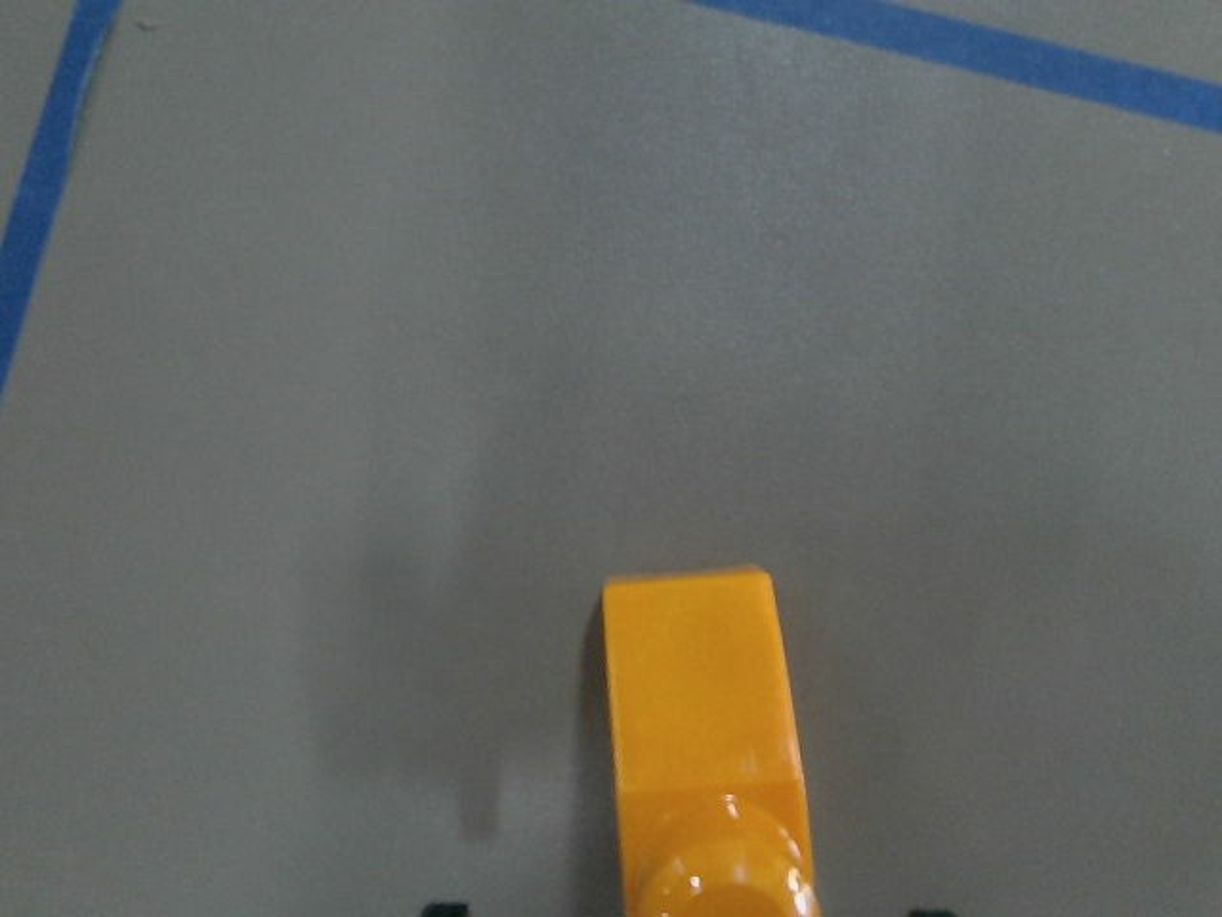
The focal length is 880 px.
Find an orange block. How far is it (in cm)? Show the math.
Position in the image: (711, 788)
Edge pixels: (615, 756), (796, 740)
Apparent size = √((796 - 615)² + (756 - 740)²) = 182 px
Physical size ≈ 3.0 cm
Depth = focal length × physical size / apparent size = 880 × 3.0 / 182 = 14.5 cm
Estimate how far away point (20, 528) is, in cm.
18.4
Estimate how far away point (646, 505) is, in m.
0.182
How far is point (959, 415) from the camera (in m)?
0.181
